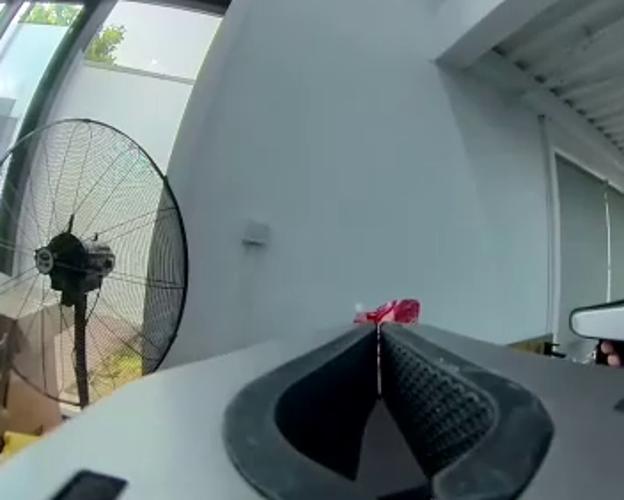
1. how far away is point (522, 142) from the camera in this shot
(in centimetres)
140.9
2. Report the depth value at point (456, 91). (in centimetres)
125.2
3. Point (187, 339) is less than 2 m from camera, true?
Yes
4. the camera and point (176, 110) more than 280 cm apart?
No
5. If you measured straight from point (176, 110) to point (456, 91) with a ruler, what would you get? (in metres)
1.589
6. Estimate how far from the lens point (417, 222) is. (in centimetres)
119.7
